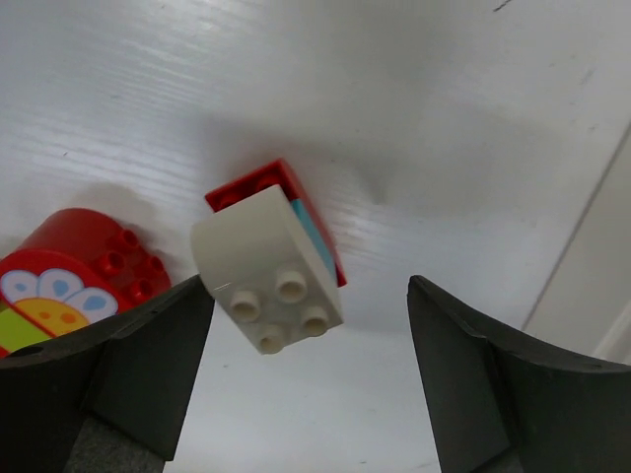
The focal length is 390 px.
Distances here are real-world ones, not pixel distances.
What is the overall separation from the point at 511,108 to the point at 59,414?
6.63 inches

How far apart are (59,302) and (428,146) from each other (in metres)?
0.156

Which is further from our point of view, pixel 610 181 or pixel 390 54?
pixel 610 181

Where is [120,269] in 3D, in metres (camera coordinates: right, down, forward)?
(-0.078, 0.014, 0.148)

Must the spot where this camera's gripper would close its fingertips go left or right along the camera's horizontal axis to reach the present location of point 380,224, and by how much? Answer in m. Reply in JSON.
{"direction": "right", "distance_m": 0.031}

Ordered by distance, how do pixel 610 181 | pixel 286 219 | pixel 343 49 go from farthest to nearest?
pixel 610 181, pixel 343 49, pixel 286 219

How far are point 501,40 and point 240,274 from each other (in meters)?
0.124

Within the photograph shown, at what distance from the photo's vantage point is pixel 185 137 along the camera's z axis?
0.148m

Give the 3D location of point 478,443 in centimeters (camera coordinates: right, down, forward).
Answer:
(3.2, 4.4, 8.0)

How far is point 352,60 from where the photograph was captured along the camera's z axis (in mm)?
139

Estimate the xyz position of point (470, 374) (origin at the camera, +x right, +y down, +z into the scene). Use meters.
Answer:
(0.032, 0.031, 0.084)

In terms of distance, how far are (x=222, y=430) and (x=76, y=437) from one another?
0.200 meters

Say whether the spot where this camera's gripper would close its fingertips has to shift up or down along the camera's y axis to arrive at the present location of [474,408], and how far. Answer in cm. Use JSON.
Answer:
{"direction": "down", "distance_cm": 1.8}

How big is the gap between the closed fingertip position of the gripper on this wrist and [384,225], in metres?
0.048

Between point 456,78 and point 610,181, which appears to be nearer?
point 456,78

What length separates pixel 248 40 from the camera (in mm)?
133

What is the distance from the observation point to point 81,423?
0.229 feet

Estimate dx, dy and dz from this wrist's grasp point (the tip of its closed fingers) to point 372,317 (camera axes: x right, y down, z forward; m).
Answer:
(0.031, 0.026, 0.056)

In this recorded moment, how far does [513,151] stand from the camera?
16.2 centimetres

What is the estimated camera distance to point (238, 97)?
0.142 m

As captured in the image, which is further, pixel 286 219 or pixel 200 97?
pixel 200 97

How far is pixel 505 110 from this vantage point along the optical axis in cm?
15.3

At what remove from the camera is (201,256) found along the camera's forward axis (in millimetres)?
120

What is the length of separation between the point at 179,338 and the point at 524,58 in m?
0.155

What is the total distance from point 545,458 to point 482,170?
4.99 inches

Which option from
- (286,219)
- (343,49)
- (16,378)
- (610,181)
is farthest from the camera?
(610,181)

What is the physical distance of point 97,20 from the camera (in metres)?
0.125
